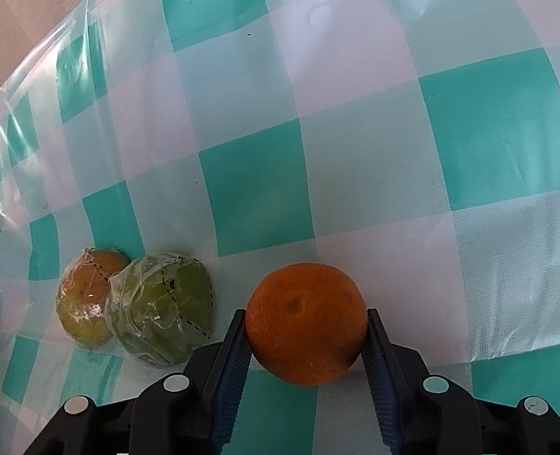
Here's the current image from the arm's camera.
Operator: Is pixel 72,137 set back farther from the camera than pixel 47,282?
Robot: No.
Operator: Is pixel 209,259 set back farther from the camera than pixel 344,276?
Robot: Yes.
Operator: Is pixel 123,390 set back farther from the camera than pixel 548,71?
Robot: Yes.
Operator: Distance of pixel 282,126 from camera < 40 centimeters?
Robot: Yes.
Operator: Checking: how far is pixel 548,71 from pixel 47,282?
Robot: ~37.0 centimeters.
